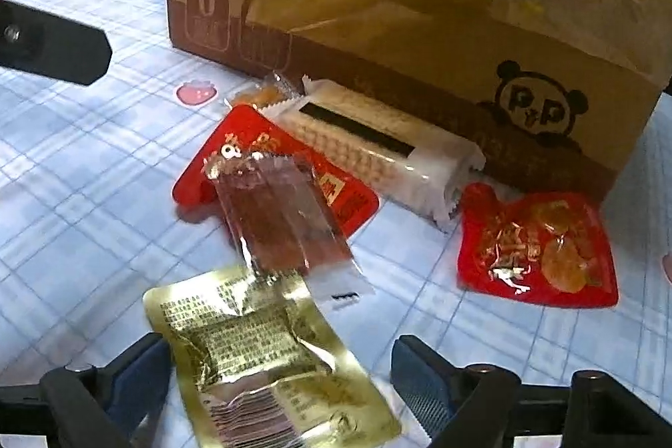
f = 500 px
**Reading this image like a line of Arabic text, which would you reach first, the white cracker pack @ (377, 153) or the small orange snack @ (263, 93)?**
the white cracker pack

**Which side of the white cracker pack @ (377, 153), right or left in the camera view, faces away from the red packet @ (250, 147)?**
right

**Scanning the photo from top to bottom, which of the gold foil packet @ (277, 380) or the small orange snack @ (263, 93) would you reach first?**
the small orange snack

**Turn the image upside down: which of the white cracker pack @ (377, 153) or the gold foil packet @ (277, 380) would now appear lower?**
the white cracker pack

